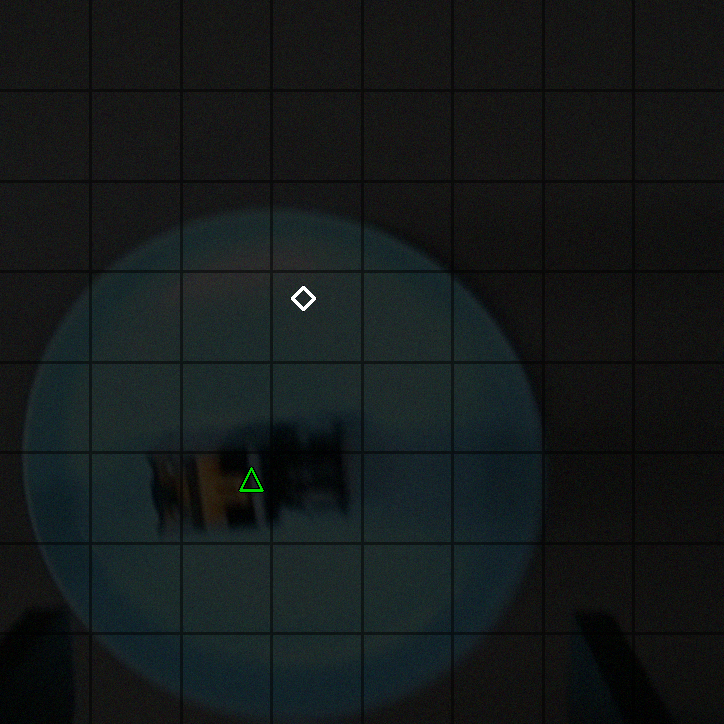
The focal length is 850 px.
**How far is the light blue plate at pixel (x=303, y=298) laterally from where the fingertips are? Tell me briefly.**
Estimate: 1.5 cm to the left.

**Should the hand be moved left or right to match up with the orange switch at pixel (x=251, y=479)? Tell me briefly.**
From what I can see, left.

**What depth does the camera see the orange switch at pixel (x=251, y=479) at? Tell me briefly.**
Close to 28.1 cm.

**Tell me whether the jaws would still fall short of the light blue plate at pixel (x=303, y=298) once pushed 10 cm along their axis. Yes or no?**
Yes

